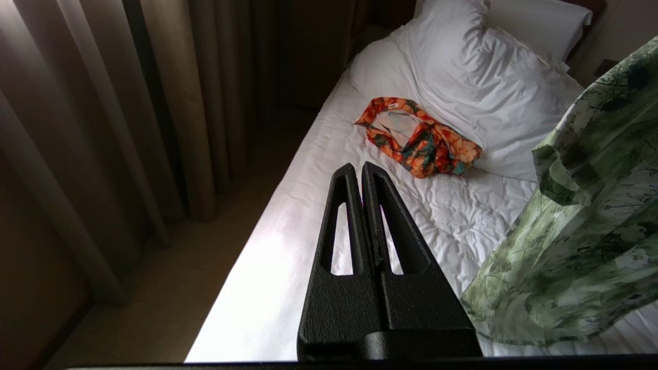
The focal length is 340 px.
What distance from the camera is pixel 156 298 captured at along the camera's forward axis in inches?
51.91

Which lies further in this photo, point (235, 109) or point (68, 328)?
point (235, 109)

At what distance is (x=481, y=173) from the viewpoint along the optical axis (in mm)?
1162

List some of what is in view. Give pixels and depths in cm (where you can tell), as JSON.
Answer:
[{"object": "shirt", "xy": [580, 230]}, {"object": "orange floral garment", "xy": [419, 136], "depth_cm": 111.1}, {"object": "big white pillow", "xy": [473, 67], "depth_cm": 109.4}]

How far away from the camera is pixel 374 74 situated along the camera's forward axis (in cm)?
136.4

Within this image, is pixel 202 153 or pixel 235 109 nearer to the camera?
pixel 202 153

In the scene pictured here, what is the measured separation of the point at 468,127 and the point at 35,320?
5.216ft

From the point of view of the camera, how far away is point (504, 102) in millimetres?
1093

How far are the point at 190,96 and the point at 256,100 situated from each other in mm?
887

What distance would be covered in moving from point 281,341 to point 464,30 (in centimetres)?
111.9

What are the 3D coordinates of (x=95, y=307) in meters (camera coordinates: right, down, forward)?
(-0.913, 0.463, 1.266)

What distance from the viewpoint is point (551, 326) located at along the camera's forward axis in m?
0.617

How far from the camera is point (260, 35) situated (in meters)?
1.760

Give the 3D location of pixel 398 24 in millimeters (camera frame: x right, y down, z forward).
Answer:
(350, -835, 1664)

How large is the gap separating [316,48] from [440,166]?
1.307m

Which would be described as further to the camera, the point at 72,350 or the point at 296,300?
the point at 72,350

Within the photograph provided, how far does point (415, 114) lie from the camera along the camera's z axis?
46.66 inches

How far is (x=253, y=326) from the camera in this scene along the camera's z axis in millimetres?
685
